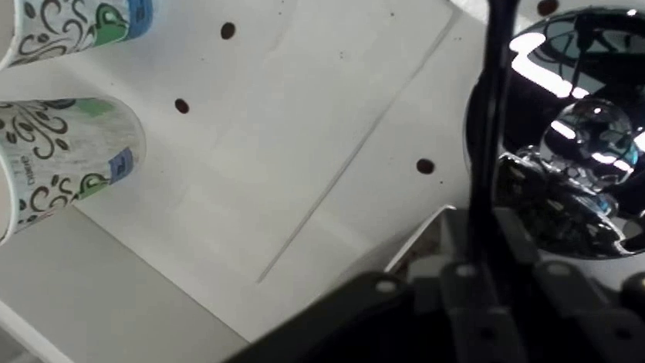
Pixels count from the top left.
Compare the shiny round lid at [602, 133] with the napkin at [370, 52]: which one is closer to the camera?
Closer: the shiny round lid
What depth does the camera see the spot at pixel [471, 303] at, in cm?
Approximately 11.4 centimetres.
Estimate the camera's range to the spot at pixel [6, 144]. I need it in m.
The depth is 0.327 metres.
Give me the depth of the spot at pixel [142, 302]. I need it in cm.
I'd estimate 42.6 centimetres.
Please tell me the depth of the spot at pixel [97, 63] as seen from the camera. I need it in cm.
About 42.4 centimetres.
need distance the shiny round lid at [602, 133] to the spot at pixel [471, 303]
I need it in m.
roughly 0.196 metres
